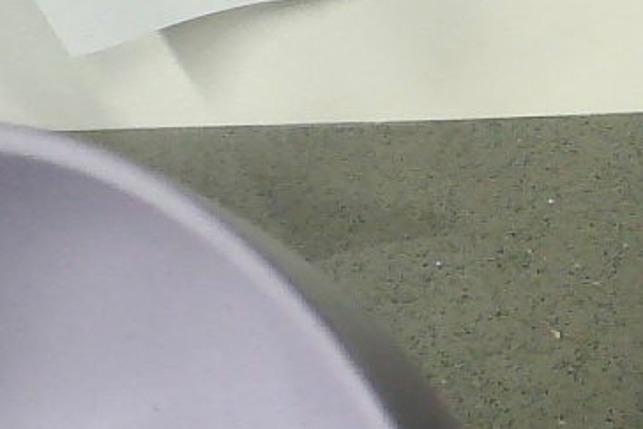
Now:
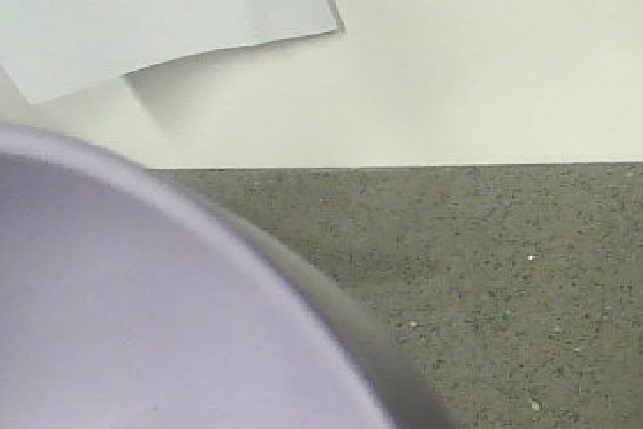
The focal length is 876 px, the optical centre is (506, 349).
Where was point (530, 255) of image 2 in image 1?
[550, 199]
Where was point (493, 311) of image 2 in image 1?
[515, 250]
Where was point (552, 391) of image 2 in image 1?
[572, 321]
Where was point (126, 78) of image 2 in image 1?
[162, 33]
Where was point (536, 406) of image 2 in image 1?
[557, 335]
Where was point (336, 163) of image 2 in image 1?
[361, 118]
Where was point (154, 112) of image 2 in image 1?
[187, 67]
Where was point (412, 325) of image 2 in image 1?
[437, 265]
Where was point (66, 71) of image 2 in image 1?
[107, 22]
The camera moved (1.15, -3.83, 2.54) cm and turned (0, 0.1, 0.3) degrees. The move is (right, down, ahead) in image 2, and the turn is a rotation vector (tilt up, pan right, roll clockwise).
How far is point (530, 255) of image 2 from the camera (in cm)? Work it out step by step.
In image 1: (550, 199)
Lens distortion: small
With the camera's turn undone = (550, 199) rotated by (0, -0.1, -0.3) degrees = (548, 199)
Shift in y = 199 − 255 = -56 px
Pixels from centre = 199 − 349 = -150 px
Depth = (focal length × move down − pixels from centre × move ahead) ÷ shift = (876 × (-3.83) − (-150) × 2.54) ÷ (-56) = (-3355.08 − (-381)) ÷ (-56) = -2974.08 ÷ (-56) = 53.1 cm
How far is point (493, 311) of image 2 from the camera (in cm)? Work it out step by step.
In image 1: (515, 250)
Lens distortion: small
With the camera's turn undone = (515, 250) rotated by (0, -0.1, -0.3) degrees = (513, 250)
Shift in y = 250 − 311 = -61 px
Pixels from centre = 250 − 349 = -99 px
Depth = (focal length × move down − pixels from centre × move ahead) ÷ shift = (876 × (-3.83) − (-99) × 2.54) ÷ (-61) = (-3355.08 − (-251.46)) ÷ (-61) = -3103.62 ÷ (-61) = 50.9 cm
